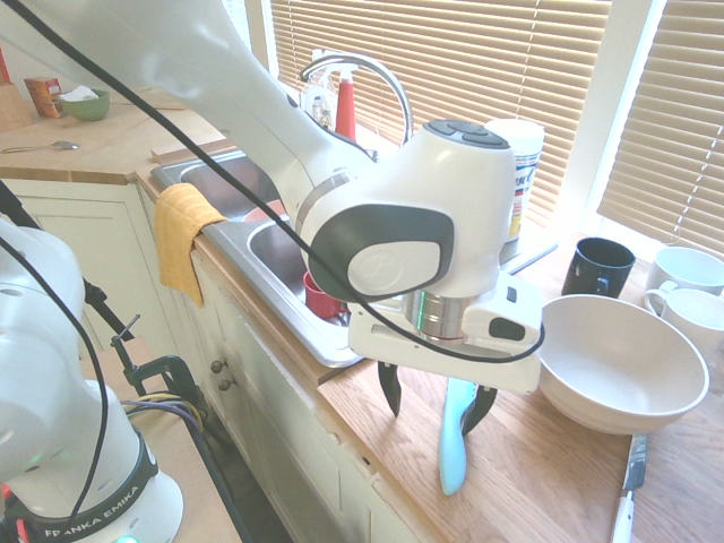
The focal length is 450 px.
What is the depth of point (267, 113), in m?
0.356
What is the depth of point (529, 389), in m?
0.433
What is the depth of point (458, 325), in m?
0.392
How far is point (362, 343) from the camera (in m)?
0.478
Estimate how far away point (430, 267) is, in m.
0.331
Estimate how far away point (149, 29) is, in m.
0.216
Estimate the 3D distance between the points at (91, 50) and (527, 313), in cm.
35.7
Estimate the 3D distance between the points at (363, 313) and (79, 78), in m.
0.303
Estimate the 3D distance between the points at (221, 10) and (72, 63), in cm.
9.4
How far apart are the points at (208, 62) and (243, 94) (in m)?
0.048
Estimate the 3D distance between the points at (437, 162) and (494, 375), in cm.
23.0
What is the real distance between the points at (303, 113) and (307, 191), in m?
0.075
